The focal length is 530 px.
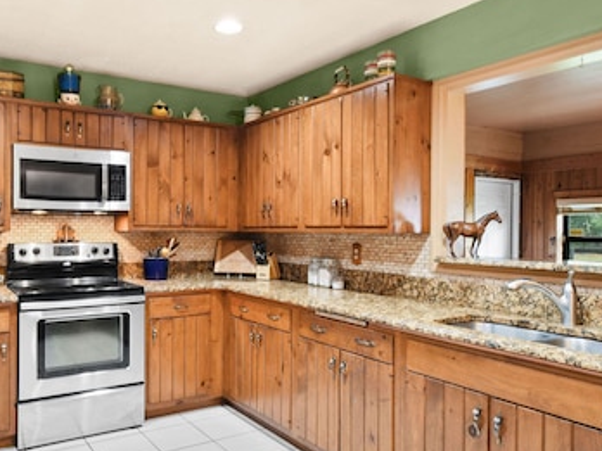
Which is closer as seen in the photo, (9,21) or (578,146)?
(9,21)

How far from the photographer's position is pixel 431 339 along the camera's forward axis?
7.80 ft

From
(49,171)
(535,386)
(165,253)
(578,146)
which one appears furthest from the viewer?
(578,146)

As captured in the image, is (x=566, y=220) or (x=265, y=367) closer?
(x=265, y=367)

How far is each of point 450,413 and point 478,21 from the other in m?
2.05

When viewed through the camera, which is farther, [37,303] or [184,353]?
[184,353]

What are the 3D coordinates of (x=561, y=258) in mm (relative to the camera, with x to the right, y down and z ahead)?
(2766, 390, 6253)

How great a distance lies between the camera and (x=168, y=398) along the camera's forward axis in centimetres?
361

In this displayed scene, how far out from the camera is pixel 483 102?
5029 mm

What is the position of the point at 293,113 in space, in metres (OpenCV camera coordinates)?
(-0.08, -0.79, 3.91)

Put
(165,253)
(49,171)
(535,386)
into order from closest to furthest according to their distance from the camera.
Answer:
(535,386) → (49,171) → (165,253)

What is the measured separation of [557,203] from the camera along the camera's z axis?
623cm

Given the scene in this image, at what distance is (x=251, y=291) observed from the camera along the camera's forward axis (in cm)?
356

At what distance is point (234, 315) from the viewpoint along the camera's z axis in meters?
3.80

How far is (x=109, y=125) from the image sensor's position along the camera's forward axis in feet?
12.6

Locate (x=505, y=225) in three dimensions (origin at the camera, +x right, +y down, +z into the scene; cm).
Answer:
(223, 3, 637)

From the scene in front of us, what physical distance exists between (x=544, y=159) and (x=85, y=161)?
498 centimetres

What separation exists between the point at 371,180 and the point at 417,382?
4.23 ft

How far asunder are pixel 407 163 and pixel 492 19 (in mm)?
813

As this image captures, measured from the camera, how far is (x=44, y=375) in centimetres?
303

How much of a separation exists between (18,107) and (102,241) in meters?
1.15

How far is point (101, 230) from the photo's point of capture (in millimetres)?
4022

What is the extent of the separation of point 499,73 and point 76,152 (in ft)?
8.77
